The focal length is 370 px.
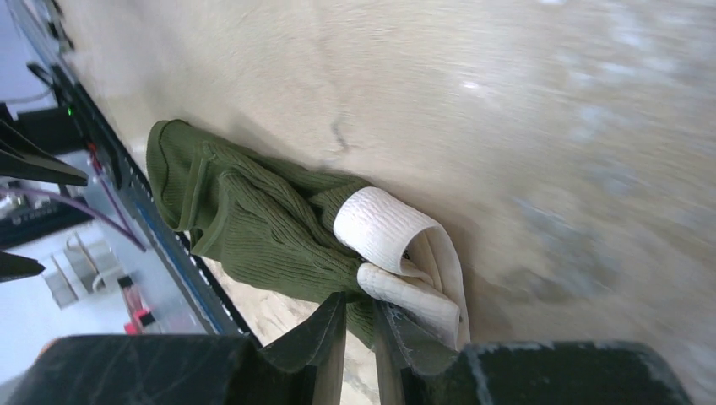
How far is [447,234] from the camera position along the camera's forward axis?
11.9cm

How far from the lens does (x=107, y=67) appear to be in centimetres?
34.4

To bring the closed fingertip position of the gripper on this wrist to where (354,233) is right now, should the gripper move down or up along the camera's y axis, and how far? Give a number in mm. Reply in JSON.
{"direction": "up", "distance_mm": 27}

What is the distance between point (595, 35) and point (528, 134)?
25 mm

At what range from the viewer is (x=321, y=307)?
0.385 feet

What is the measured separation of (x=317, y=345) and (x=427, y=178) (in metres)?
0.06

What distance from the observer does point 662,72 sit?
7.0 centimetres

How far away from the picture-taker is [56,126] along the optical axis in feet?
1.53

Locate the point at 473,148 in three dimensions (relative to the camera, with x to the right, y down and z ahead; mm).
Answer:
(31, -17, 105)

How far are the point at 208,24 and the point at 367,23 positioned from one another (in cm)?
11.0

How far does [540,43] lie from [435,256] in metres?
0.07

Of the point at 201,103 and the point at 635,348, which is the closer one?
the point at 635,348

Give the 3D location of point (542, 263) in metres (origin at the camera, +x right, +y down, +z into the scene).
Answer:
(0.050, 0.016, 0.103)

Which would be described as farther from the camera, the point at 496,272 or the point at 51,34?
the point at 51,34

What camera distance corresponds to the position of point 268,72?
162 millimetres

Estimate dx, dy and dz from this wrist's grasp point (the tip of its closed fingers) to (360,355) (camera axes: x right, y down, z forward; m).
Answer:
(0.000, 0.047, 0.058)

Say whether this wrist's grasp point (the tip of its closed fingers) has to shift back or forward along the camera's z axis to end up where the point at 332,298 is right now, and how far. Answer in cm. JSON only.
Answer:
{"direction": "back", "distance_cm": 1.8}

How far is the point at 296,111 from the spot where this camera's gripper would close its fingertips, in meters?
0.08

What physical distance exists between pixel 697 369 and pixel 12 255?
1.144ft

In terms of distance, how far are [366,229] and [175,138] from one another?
17.9 cm

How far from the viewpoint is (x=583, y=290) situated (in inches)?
3.85

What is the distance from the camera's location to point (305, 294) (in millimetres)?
174

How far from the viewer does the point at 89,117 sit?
46.7 cm

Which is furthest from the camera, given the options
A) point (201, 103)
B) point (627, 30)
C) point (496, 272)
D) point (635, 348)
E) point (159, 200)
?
point (159, 200)

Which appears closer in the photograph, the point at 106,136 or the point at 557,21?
the point at 557,21

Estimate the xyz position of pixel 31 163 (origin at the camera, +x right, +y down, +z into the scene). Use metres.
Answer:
(-0.191, -0.025, 0.208)

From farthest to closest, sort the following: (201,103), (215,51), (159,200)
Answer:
(159,200)
(201,103)
(215,51)
